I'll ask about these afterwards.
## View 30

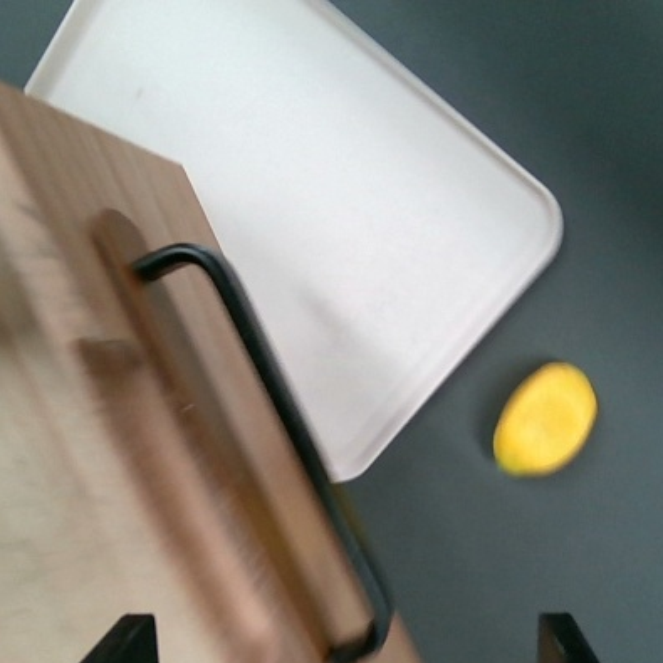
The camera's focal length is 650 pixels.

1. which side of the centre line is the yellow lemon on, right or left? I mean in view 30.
right
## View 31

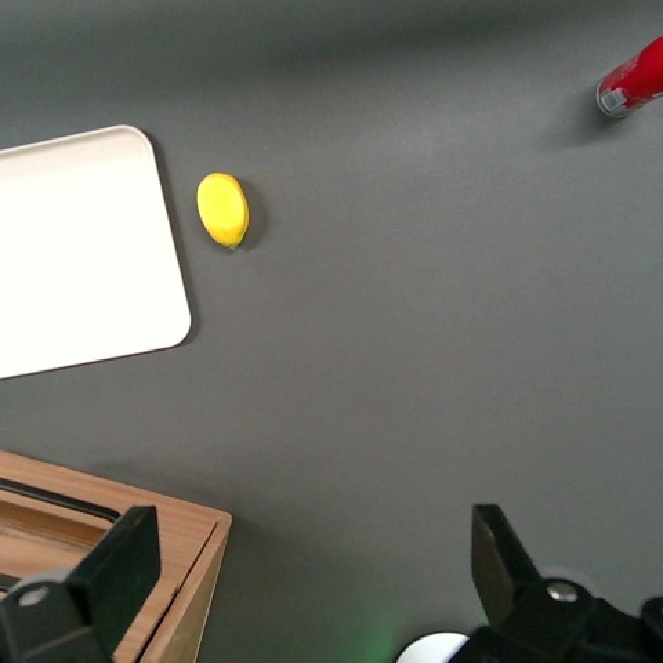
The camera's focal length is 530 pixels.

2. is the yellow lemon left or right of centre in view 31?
left
